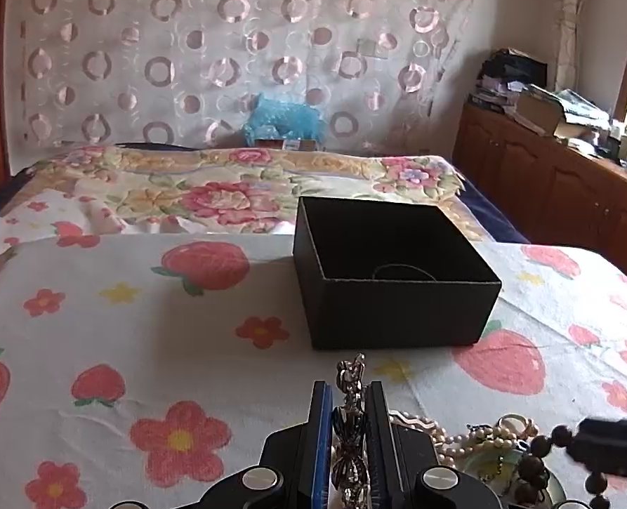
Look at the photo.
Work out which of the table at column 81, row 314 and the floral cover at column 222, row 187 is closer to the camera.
the table
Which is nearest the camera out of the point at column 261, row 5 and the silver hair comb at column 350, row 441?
the silver hair comb at column 350, row 441
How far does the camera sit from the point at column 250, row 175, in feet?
4.3 feet
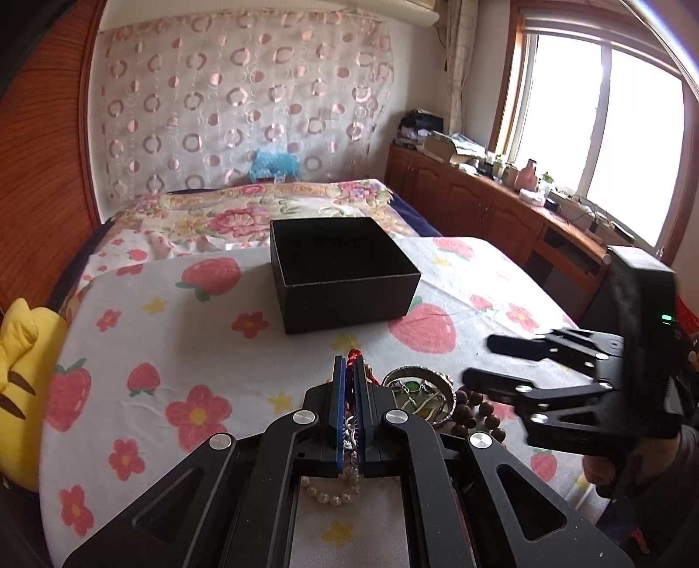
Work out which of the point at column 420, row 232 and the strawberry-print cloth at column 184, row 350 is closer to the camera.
the strawberry-print cloth at column 184, row 350
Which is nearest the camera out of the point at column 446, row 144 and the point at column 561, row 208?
the point at column 561, row 208
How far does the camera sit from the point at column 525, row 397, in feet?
0.4 feet
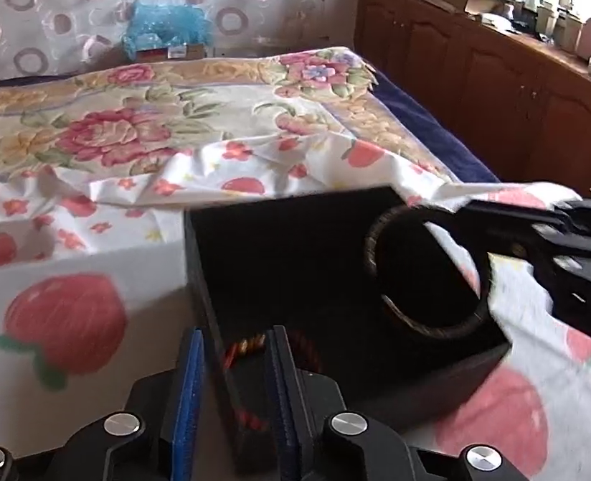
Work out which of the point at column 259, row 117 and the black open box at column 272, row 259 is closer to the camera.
the black open box at column 272, row 259
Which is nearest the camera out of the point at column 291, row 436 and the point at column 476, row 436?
the point at column 291, row 436
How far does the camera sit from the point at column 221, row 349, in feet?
0.5 feet
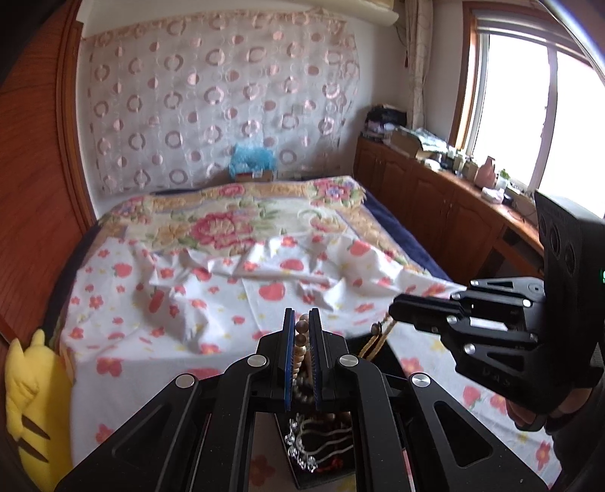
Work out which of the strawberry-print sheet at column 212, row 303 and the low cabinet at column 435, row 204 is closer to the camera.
the strawberry-print sheet
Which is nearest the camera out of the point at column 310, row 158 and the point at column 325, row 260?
the point at column 325, row 260
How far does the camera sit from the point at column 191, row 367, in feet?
0.7 feet
